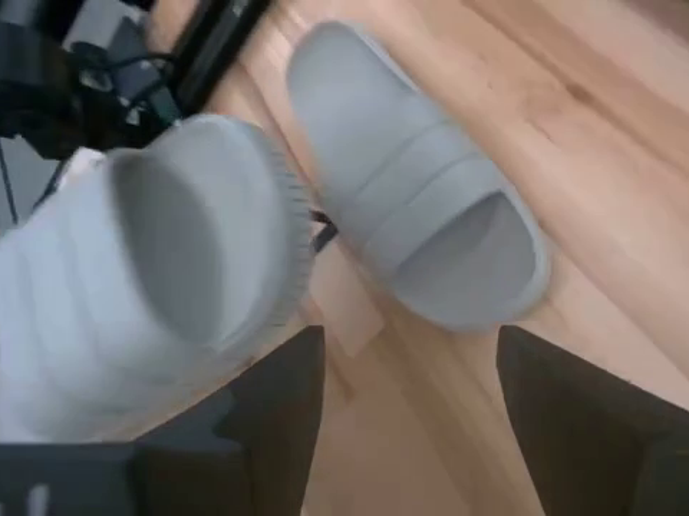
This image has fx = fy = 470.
open gripper how much for the grey slide? No need to be exact. Reply in plain English.
Just about 10 centimeters.

Say the depth of the grey slide. No need to be exact. Reply in plain English.
Close to 26 centimeters.

